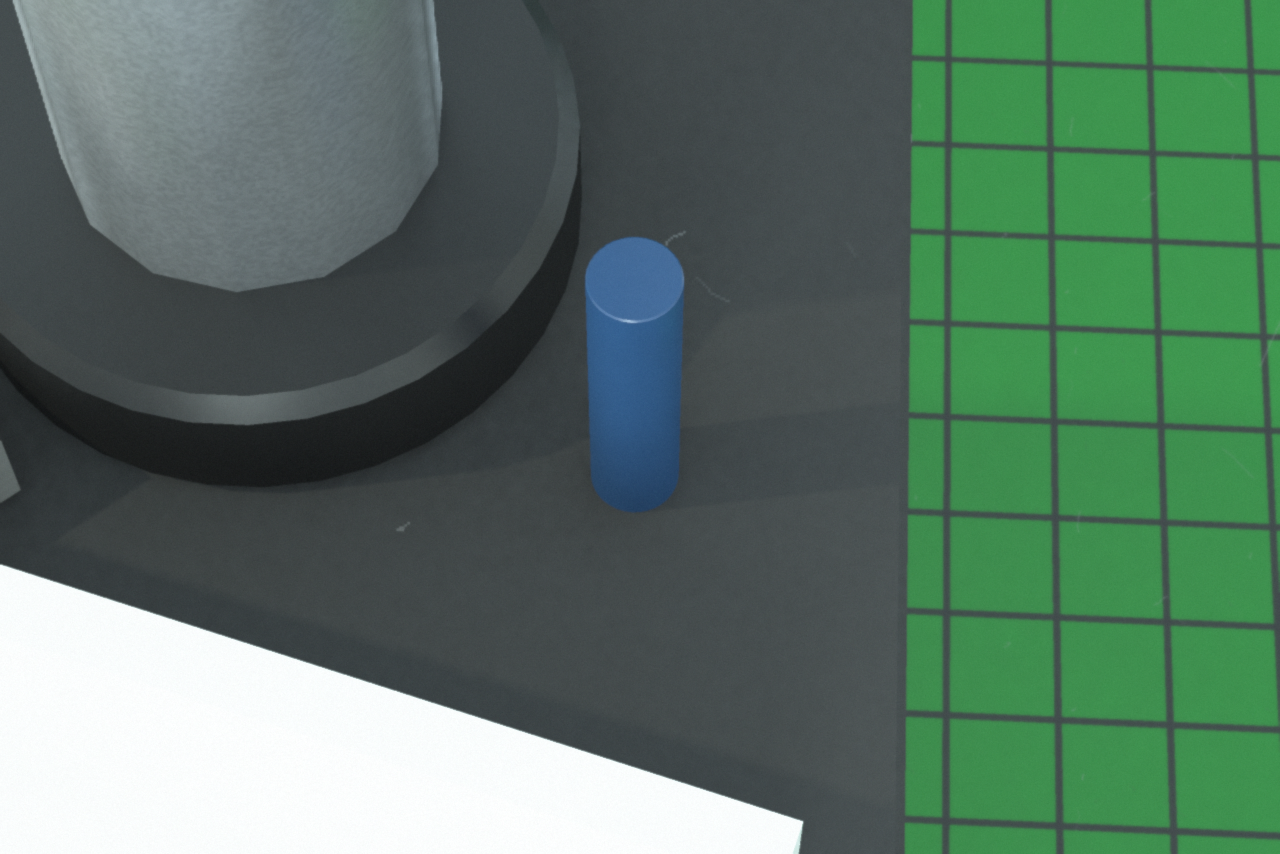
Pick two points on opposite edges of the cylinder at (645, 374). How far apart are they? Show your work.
Actual span ≈ 1.7 cm
Edge pixels: (588, 374), (680, 374)
Apparent span = 680 - 588 = 92 px
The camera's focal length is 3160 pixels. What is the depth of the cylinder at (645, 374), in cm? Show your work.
Depth = focal length × actual span / apparent span = 3160 × 1.7 / 92 = 58.4 cm
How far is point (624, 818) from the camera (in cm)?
51.2
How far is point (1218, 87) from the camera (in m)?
1.425
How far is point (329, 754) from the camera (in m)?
0.522
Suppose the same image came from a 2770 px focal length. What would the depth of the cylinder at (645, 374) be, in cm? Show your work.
Depth = focal length × actual span / apparent span = 2770 × 1.7 / 92 = 51.2 cm
